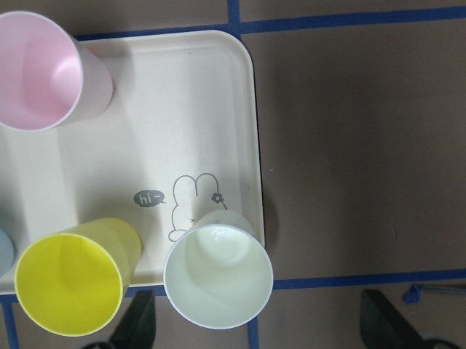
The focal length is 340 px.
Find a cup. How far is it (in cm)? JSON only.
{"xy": [73, 275], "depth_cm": 28.5}
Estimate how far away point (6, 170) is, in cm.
30.7
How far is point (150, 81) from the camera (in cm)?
29.6
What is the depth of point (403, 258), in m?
0.319
